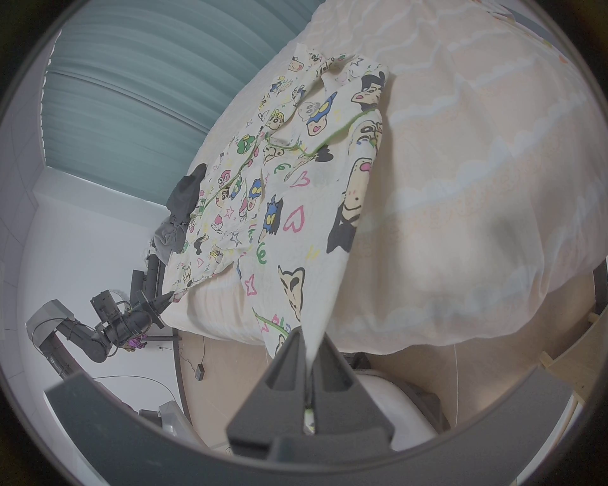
1. Along the viewing direction, how far away is the spot at (216, 257)? (Unit: m) Tell me briefly.
Depth: 0.25m.
2. depth from camera for the spot at (282, 98)
(Unit: m) Answer in a sentence.
It's about 0.25m away.
3. Report the depth value at the spot at (212, 357). (Unit: m) Answer in a sentence.
The spot at (212, 357) sits about 1.13m away.
4. Estimate the camera's range to the spot at (253, 367). (Unit: m) Answer in a sentence.
Its depth is about 0.80m.
5. the spot at (383, 106) further from lens than the spot at (167, 242)
True or false?
False.
